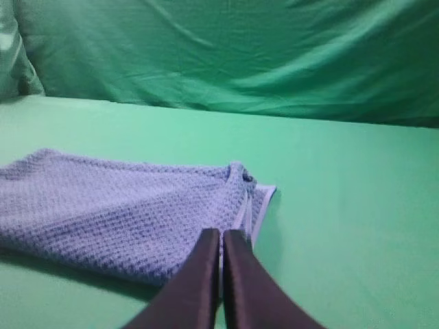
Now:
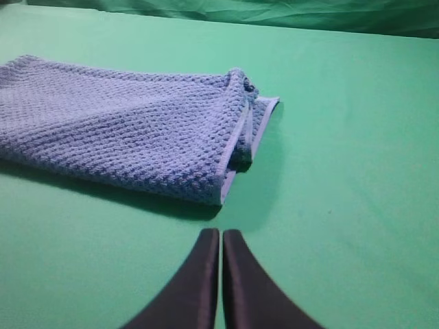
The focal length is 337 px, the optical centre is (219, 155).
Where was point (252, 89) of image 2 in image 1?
[250, 179]
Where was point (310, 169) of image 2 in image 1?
[308, 259]
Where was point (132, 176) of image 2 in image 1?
[137, 268]
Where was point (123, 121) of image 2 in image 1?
[131, 214]
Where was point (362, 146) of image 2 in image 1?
[356, 234]
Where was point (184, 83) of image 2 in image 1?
[188, 174]
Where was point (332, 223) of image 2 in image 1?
[332, 316]
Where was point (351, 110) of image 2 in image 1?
[344, 197]
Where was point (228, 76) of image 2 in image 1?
[228, 169]
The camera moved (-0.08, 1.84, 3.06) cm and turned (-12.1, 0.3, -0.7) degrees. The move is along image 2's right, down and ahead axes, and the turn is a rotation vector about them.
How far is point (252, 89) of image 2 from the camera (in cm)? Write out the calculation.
Same point in image 1: (250, 179)
Lens distortion: small
With the camera's turn undone = (250, 179) rotated by (12.1, -0.3, 0.7) degrees = (249, 108)
Disparity in y = 108 - 89 = 19 px
Pixels from centre = 108 - 155 = -47 px
Depth = (focal length · move down - pixels from centre · move ahead) / disparity = (337 · 1.84 - (-47) · 3.06) / 19 = (620.08 - (-143.82)) / 19 = 763.9 / 19 = 40.2 cm
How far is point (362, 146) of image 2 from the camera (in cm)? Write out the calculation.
Same point in image 1: (356, 234)
Lens distortion: small
With the camera's turn undone = (356, 234) rotated by (12.1, -0.3, 0.7) degrees = (350, 163)
Disparity in y = 163 - 146 = 17 px
Pixels from centre = 163 - 155 = 8 px
Depth = (focal length · move down - pixels from centre · move ahead) / disparity = (337 · 1.84 - 8 · 3.06) / 17 = (620.08 - 24.48) / 17 = 595.6 / 17 = 35.0 cm
